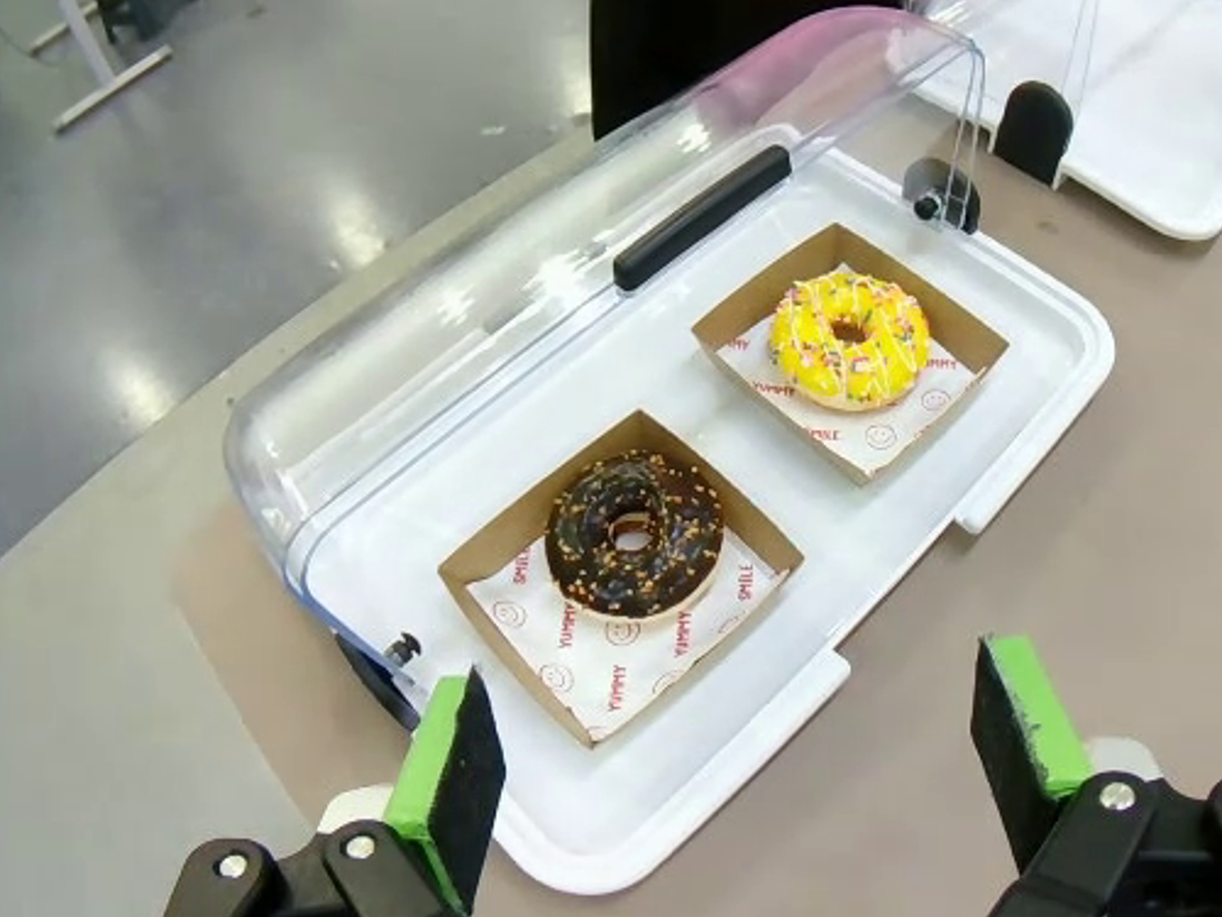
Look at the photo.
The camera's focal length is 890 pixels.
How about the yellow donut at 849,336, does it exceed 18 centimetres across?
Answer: no
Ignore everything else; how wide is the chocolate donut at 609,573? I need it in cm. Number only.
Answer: 9
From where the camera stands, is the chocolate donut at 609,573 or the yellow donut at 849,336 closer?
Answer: chocolate donut
